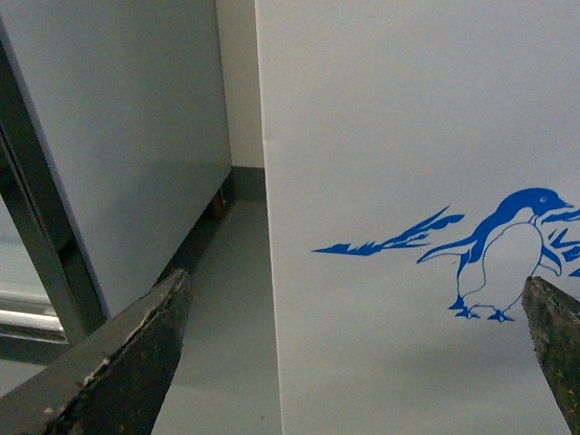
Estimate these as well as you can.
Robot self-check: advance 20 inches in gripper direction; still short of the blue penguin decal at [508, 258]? no
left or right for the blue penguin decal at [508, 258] right
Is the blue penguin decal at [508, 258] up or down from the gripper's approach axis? down
